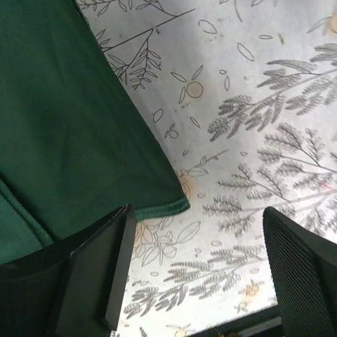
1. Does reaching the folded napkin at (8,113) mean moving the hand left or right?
Left.
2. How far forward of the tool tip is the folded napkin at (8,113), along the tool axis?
Approximately 4.9 centimeters.
